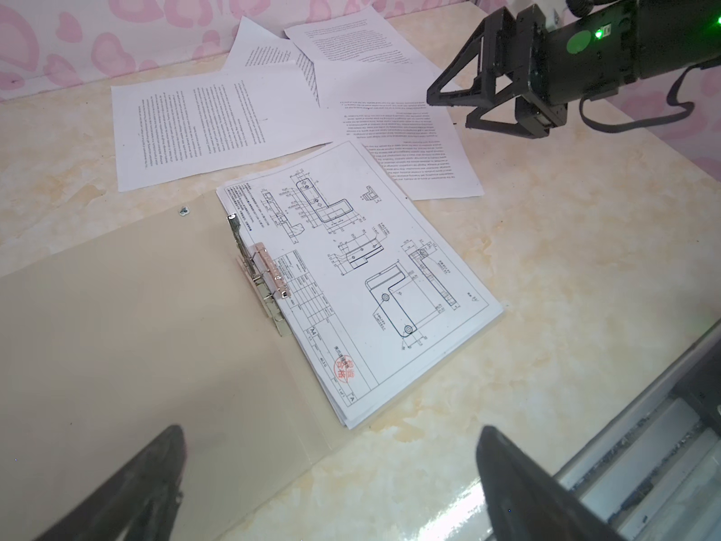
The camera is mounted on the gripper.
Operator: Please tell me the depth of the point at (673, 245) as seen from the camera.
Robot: ~441 millimetres
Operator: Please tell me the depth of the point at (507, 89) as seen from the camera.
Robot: ~274 millimetres
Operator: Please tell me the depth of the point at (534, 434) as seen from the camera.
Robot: ~298 millimetres
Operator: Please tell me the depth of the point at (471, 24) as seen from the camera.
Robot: ~676 millimetres
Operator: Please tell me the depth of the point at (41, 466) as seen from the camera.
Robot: ~217 millimetres
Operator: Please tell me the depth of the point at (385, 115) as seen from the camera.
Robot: ~488 millimetres
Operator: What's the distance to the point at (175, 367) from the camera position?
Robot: ~267 millimetres
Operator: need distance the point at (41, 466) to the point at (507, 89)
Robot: ~482 millimetres
